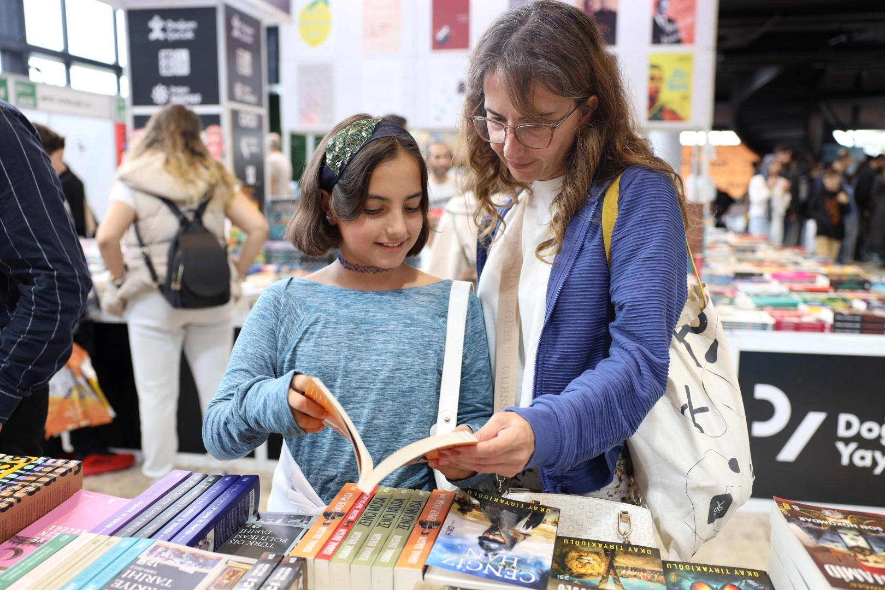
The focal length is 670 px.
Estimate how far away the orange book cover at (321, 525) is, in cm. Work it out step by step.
Edge pixels: (355, 484), (300, 557)
Physical size ≈ 12.2 cm
Size in pixels = √((355 − 300)² + (557 − 484)²) = 91 px
Distance = focal length × physical size / size in pixels = 670 × 12.2 / 91 = 89.8 cm
